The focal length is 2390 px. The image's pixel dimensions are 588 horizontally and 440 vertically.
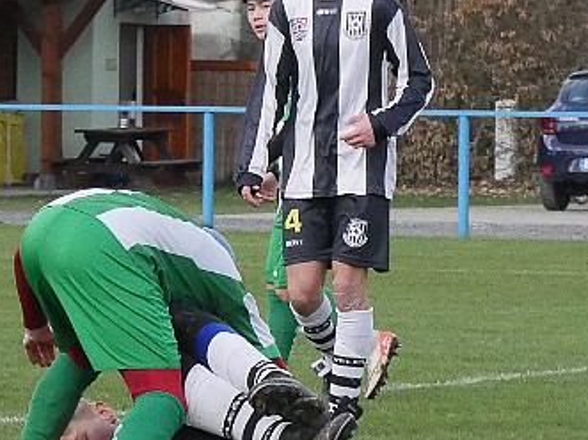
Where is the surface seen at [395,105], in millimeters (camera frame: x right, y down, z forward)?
(355, -402, 8371)

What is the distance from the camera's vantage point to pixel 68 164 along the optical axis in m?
29.7

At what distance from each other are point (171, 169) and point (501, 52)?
14.4 ft

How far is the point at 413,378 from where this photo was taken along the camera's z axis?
10.5 m

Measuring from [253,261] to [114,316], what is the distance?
38.5ft

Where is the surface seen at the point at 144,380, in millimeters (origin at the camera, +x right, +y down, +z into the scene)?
(-396, 427, 6369)

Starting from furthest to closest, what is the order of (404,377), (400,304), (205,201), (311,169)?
1. (205,201)
2. (400,304)
3. (404,377)
4. (311,169)

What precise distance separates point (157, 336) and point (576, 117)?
17.8 metres

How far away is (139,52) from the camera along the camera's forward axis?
34190mm

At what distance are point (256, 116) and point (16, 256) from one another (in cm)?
226

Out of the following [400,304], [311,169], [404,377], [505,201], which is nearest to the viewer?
[311,169]

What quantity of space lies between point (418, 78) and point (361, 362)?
1.02m

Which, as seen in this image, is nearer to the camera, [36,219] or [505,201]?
[36,219]

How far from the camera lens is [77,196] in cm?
664

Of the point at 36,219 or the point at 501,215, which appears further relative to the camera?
the point at 501,215

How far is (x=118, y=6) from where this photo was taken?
109 ft

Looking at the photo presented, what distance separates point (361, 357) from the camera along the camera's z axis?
8.41m

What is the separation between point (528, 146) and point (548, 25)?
236 centimetres

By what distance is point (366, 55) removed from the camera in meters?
8.50

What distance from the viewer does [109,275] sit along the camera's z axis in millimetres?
6335

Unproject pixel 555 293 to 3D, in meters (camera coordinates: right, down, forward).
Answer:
(1.68, 0.47, 15.32)

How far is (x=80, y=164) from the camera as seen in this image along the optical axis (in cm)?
2959

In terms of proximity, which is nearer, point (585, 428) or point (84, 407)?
point (84, 407)
